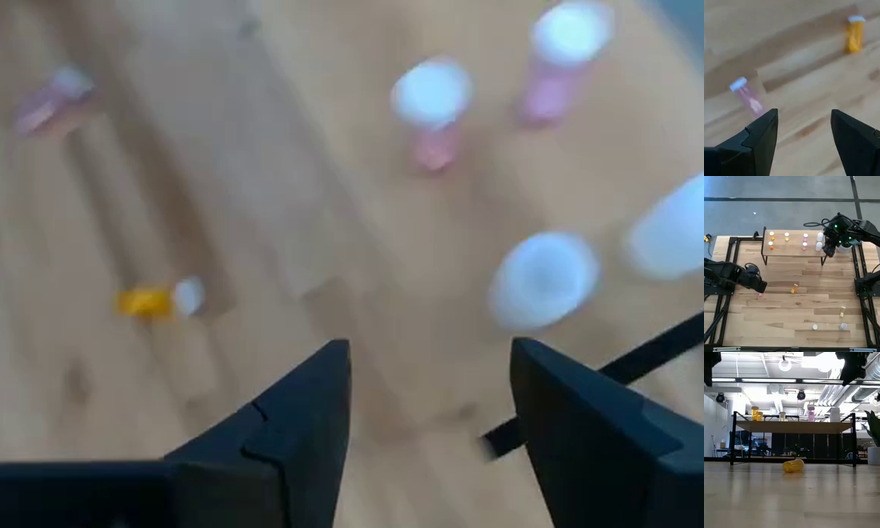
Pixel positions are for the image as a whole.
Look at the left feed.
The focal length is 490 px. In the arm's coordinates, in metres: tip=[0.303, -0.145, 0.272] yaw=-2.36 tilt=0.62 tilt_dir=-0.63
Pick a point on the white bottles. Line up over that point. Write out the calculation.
White bottles: pixel (545, 276)
Going straight down, the gripper lands at: (447, 389)
Offset right in the picture ≈ 0.037 m
Offset up in the picture ≈ 0.034 m
Picture right, in the arm's axes = (cos(yaw), sin(yaw)) = (cos(-2.36), sin(-2.36)) = (-0.710, -0.704)
Picture up, in the arm's axes = (-sin(yaw), cos(yaw)) = (0.704, -0.710)
Move = offset right × picture right + offset up × picture up = 0.037 × (-0.710, -0.704) + 0.034 × (0.704, -0.710) = (-0.002, -0.050) m
New position = tip + move = (0.303, -0.145) + (-0.002, -0.050) = (0.301, -0.195) m
Distance to move = √((-0.002)² + (-0.050)²) = 0.050 m
Lined up already (within 0.02 m)? 0.050 ≥ 0.02, so no
